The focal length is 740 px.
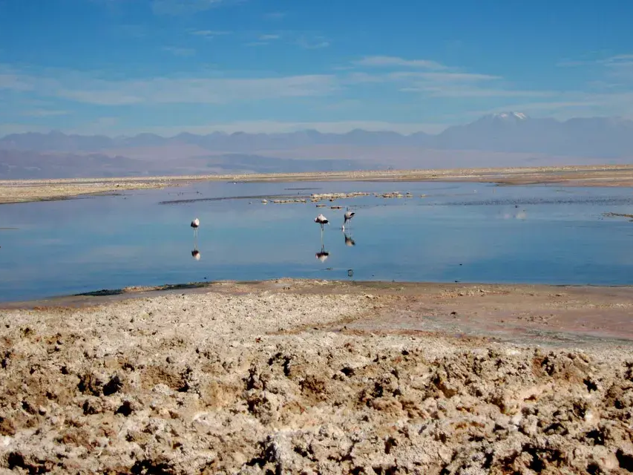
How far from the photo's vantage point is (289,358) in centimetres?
785

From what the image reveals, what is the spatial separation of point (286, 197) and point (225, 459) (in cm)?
5403

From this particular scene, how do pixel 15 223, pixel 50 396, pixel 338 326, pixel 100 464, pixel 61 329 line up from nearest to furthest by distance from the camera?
pixel 100 464 → pixel 50 396 → pixel 61 329 → pixel 338 326 → pixel 15 223

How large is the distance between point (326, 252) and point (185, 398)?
17.2 m

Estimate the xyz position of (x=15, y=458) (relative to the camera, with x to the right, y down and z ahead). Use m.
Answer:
(-2.60, 1.90, 6.42)

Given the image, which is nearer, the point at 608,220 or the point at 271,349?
the point at 271,349

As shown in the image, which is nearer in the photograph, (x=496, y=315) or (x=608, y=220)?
(x=496, y=315)

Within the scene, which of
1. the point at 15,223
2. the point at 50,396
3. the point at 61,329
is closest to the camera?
the point at 50,396

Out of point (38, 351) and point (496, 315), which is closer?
point (38, 351)

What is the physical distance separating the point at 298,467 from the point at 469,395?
1.95 meters

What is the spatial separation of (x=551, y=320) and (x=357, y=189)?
5753 centimetres

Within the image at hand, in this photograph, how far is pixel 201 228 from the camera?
3382cm

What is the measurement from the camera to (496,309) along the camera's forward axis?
1374 centimetres

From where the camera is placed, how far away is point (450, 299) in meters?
15.0

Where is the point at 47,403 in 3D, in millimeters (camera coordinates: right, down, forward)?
(-2670, 1644, 7381)

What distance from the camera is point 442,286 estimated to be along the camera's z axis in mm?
16888

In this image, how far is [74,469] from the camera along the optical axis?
621 centimetres

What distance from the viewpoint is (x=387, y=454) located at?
5.88 metres

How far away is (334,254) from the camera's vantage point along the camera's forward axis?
23.8 meters

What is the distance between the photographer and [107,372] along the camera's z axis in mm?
7846

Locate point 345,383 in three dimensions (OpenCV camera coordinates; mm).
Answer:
(284, 1429, 7276)

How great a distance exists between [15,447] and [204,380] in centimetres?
179

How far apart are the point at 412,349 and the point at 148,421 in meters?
3.03
